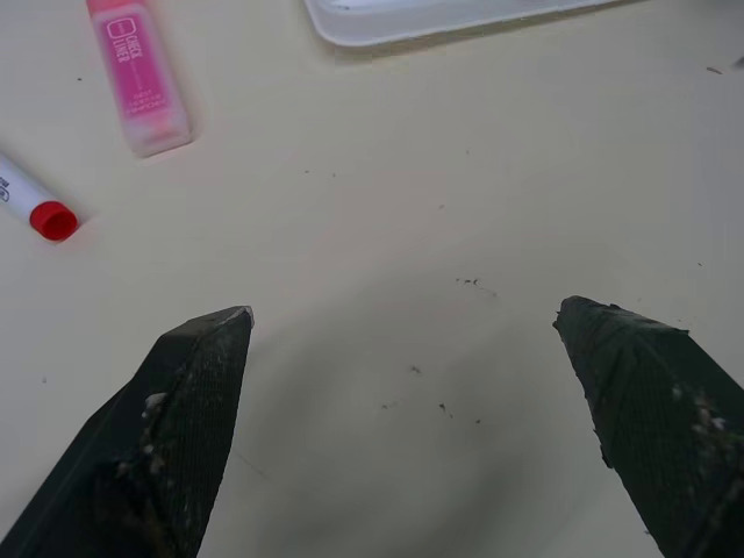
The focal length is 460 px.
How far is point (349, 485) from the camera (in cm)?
14.0
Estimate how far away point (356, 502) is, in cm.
13.8
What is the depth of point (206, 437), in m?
0.075
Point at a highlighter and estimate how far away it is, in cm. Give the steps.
Location: (137, 74)
Opposite edges: (110, 80), (169, 62)
Apparent size = sqrt((169 - 110)**2 + (80 - 62)**2) = 62 px
True size ~ 2.6 cm
Depth = focal length * true size / apparent size = 460 * 2.6 / 62 = 19.3 cm
